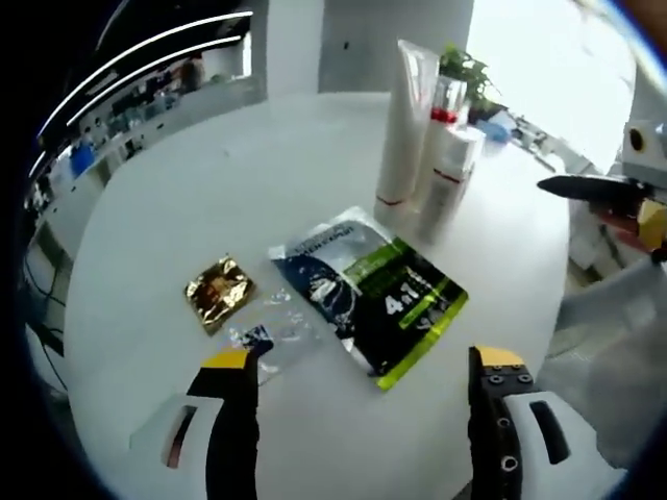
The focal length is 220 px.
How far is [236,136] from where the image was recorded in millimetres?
435

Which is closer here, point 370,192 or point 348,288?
point 348,288

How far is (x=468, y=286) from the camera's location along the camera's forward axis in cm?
19.7

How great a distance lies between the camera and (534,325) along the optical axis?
0.552 ft

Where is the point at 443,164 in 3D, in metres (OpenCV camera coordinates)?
(0.075, -0.078, 0.165)

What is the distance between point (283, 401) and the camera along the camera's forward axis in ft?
0.40

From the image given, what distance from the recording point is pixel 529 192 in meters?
0.38

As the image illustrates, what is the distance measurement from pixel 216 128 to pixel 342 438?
790mm

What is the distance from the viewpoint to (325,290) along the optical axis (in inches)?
7.08

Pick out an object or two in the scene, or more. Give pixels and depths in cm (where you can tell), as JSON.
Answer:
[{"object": "potted plant", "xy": [464, 71]}, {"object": "dark green pouch", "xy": [370, 297], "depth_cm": 17.8}, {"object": "gold sachet", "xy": [220, 291], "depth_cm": 17.2}, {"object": "tall white tube", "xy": [404, 125], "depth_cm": 15.4}, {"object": "round white table", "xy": [167, 198]}, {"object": "clear wrapper", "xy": [273, 325]}]

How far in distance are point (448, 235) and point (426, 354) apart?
145 mm

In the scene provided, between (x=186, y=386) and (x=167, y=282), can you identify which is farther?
(x=167, y=282)

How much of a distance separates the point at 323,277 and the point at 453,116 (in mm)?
206

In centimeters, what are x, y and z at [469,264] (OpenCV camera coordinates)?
(12.4, 0.8, 21.7)

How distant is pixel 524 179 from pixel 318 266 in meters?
0.56

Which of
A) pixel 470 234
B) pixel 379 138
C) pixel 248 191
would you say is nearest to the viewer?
pixel 470 234

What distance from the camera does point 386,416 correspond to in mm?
122

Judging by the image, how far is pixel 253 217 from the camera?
240mm
